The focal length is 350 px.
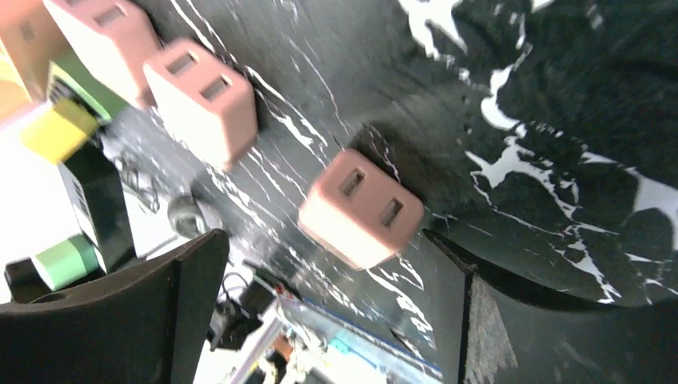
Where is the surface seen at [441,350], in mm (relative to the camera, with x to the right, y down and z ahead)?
(35, 53, 118)

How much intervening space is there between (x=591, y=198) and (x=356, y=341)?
0.609 meters

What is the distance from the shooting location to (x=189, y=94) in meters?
0.135

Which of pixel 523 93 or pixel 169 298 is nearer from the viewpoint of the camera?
pixel 523 93

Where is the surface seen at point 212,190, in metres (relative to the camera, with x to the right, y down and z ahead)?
(-0.136, -0.005, 0.369)

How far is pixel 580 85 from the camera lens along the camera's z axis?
6.8 cm

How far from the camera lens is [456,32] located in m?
0.075

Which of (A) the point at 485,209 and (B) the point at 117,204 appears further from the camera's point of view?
(B) the point at 117,204

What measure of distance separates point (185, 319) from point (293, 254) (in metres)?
0.259

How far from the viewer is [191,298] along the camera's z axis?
11.3 centimetres

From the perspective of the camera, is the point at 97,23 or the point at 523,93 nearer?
the point at 523,93

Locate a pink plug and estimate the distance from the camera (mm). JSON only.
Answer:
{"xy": [361, 208], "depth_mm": 125}

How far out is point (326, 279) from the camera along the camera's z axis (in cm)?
35.9

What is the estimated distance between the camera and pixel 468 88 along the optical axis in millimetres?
84

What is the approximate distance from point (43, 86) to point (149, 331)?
37.1cm

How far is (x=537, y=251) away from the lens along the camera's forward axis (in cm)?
11.6

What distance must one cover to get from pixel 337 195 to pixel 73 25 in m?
0.139

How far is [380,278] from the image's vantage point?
0.244m
